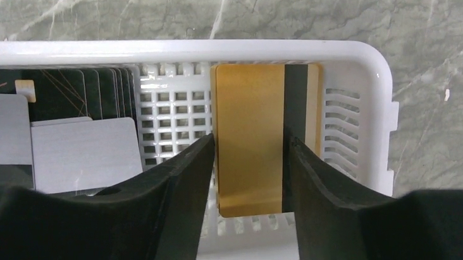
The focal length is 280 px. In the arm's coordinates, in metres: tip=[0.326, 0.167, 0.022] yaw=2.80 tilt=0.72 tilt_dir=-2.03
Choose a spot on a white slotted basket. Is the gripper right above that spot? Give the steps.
White slotted basket: at (252, 238)
Spot straight below the gripper: (249, 142)
Error right in the image ≈ 0.001 m
Error up in the image ≈ -0.050 m
Image right, in the arm's axes = (cos(yaw), sin(yaw)) = (cos(2.80), sin(2.80)) = (-0.942, 0.335)
Image up, in the arm's axes = (-sin(yaw), cos(yaw)) = (-0.335, -0.942)
Move = error right × image right + error up × image up = 0.001 × (-0.942, 0.335) + (-0.050) × (-0.335, -0.942) = (0.016, 0.047) m
Target = tip + move = (0.326, 0.167) + (0.016, 0.047) = (0.342, 0.214) m
Distance to move = √(0.016² + 0.047²) = 0.050 m
Lined up (within 0.02 m)? 0.050 ≥ 0.02, so no
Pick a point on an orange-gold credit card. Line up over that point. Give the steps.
Orange-gold credit card: at (265, 94)
Spot straight below the gripper: (249, 142)
Error right in the image ≈ 0.009 m
Error up in the image ≈ 0.026 m
Image right, in the arm's axes = (cos(yaw), sin(yaw)) = (cos(2.80), sin(2.80)) = (-0.942, 0.335)
Image up, in the arm's axes = (-sin(yaw), cos(yaw)) = (-0.335, -0.942)
Move = error right × image right + error up × image up = 0.009 × (-0.942, 0.335) + 0.026 × (-0.335, -0.942) = (-0.017, -0.021) m
Target = tip + move = (0.326, 0.167) + (-0.017, -0.021) = (0.309, 0.146) m
Distance to move = √((-0.017)² + (-0.021)²) = 0.027 m
Lined up before the move (within 0.02 m)? 0.027 ≥ 0.02, so no
